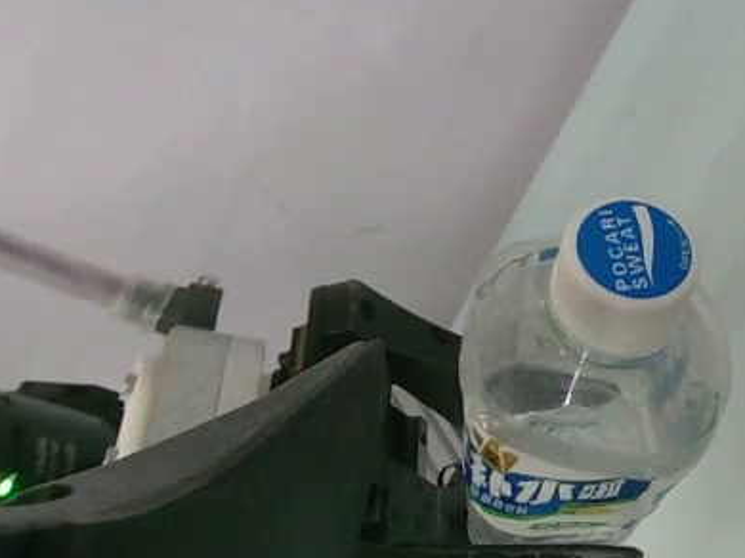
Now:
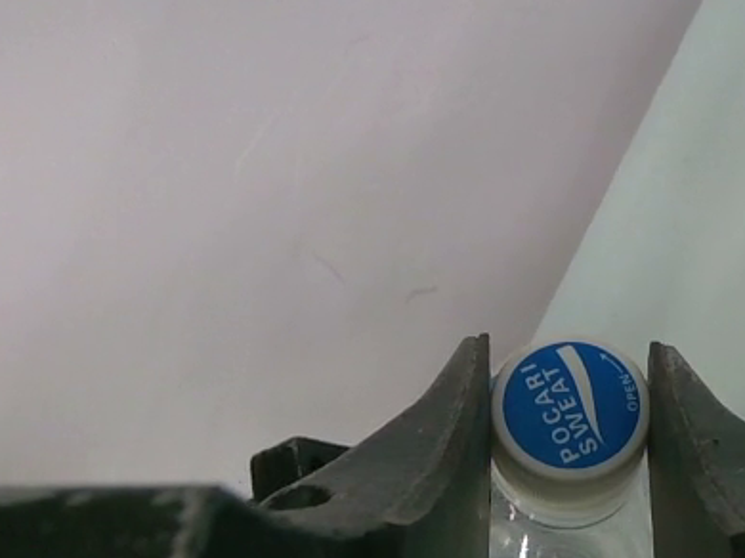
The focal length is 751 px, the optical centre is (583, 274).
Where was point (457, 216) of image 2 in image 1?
[406, 157]
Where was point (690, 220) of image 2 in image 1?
[637, 168]
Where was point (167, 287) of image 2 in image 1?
[103, 210]
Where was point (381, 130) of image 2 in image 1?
[332, 64]
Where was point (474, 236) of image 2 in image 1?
[422, 178]
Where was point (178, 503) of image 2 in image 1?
on the gripper
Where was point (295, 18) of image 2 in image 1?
out of view
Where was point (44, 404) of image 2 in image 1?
out of view
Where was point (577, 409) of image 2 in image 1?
on the gripper
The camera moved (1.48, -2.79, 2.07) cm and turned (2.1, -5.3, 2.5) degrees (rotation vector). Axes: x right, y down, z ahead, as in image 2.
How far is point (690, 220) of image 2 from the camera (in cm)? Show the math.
Same point in image 1: (637, 168)
Lens distortion: small
Corrected for the turn = (637, 168) rotated by (-2.1, 5.3, -2.5) degrees = (703, 191)
Parallax in y = 191 - 220 = -29 px
Pixels from centre = 191 - 274 = -83 px
Depth = (focal length · move down - pixels from centre · move ahead) / parallax = (751 · (-2.79) - (-83) · 2.07) / (-29) = (-2095.29 - (-171.81)) / (-29) = -1923.48 / (-29) = 66.3 cm
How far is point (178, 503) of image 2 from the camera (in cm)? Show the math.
Same point in image 1: it moves with the camera, so can't triangulate
Depth by eye ≈ 3.5 cm
